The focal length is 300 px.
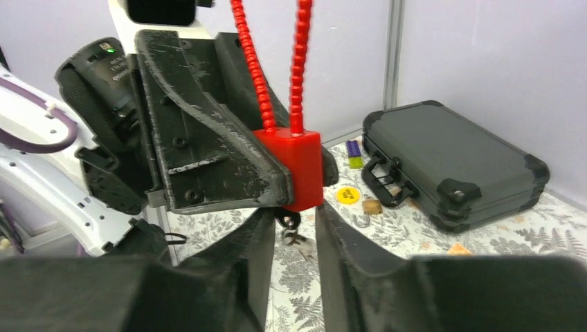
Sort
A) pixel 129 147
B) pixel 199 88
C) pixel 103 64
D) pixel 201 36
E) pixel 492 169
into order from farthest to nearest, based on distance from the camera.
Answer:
pixel 492 169, pixel 129 147, pixel 103 64, pixel 201 36, pixel 199 88

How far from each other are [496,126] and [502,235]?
0.906 ft

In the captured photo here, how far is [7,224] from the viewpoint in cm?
61.1

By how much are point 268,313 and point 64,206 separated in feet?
1.057

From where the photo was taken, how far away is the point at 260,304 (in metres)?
0.093

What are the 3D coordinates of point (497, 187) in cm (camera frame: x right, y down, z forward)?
(33.7, 3.1, 49.7)

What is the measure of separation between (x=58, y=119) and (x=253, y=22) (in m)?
0.484

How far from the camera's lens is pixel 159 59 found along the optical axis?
0.497 ft

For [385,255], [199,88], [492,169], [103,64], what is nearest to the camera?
[385,255]

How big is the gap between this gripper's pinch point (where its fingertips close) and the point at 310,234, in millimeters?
447

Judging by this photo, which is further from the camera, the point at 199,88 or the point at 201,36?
the point at 201,36

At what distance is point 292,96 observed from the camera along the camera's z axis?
11.4 centimetres

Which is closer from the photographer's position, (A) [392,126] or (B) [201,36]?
(B) [201,36]

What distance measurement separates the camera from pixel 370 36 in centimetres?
81.9

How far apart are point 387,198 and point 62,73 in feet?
1.804

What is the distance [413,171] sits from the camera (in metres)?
0.576

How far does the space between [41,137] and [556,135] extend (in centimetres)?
81.1

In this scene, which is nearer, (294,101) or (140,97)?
(294,101)

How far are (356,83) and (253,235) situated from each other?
33.58 inches

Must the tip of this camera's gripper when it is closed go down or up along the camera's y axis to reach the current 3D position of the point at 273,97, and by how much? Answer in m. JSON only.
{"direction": "up", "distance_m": 0.058}

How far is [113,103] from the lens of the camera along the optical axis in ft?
0.714

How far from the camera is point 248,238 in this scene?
0.307 ft

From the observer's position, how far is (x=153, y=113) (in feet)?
0.514

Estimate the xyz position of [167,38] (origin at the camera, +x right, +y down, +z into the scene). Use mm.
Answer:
(-70, -71, 161)

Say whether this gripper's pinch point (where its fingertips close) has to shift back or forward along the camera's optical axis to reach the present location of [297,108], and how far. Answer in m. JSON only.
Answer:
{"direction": "back", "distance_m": 0.034}

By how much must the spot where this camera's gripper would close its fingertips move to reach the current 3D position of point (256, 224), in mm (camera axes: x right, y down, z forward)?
(-14, 2, -41)

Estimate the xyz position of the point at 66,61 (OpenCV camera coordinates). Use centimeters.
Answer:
(-16.1, -7.6, 20.8)
